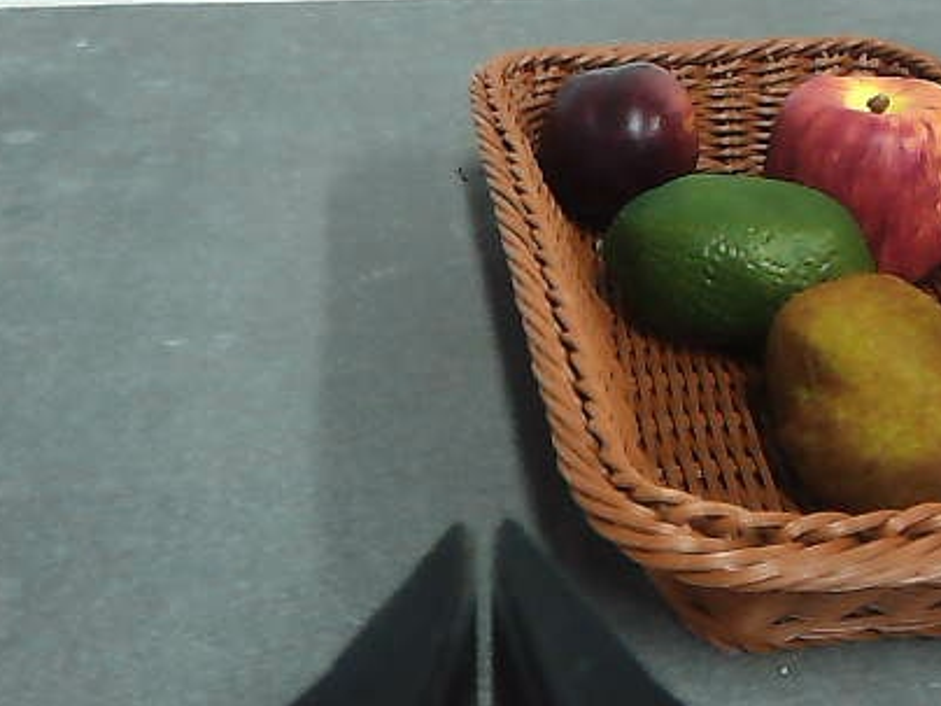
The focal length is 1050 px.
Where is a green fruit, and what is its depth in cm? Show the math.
Pixel: (709, 252)
Edges: (618, 301), (841, 206)
Size in pixels = √((841 − 618)² + (301 − 206)²) = 242 px
Actual size ≈ 7.5 cm
Depth = focal length × actual size ÷ size in pixels = 1050 × 7.5 ÷ 242 = 32.5 cm
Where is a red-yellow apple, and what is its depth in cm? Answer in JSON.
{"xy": [890, 145], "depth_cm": 34.1}
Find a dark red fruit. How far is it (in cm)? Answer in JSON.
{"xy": [620, 122], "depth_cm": 38.1}
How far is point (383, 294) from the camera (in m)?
0.394
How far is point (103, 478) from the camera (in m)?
0.308
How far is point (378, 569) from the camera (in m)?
0.279
